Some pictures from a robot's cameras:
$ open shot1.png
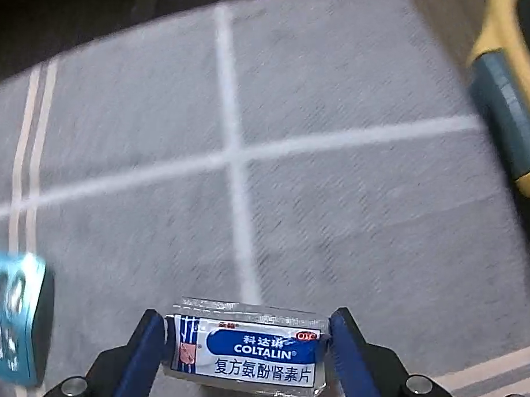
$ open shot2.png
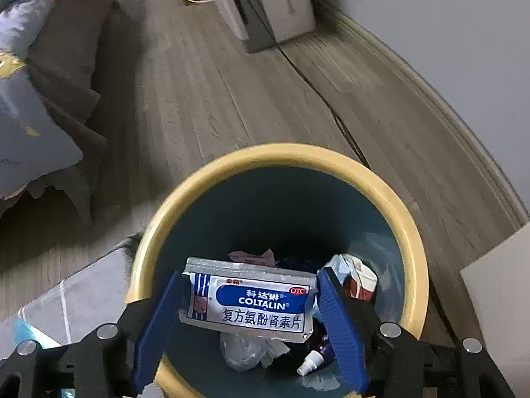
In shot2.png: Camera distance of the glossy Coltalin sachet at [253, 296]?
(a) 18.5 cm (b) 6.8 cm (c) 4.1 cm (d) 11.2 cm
d

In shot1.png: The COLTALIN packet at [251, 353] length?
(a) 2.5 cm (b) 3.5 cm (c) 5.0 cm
c

